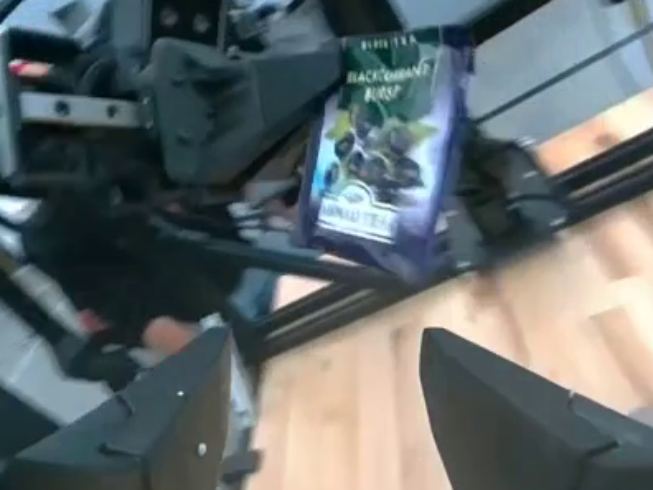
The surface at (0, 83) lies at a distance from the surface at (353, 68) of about 4.8 in.
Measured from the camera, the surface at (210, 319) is 27.8 in away.
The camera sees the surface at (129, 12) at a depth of 9.6 in.
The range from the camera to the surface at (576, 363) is 18.9 in.
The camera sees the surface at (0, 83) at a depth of 7.0 in.
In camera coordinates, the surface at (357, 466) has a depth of 20.9 in.
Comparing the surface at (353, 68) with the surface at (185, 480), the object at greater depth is the surface at (353, 68).
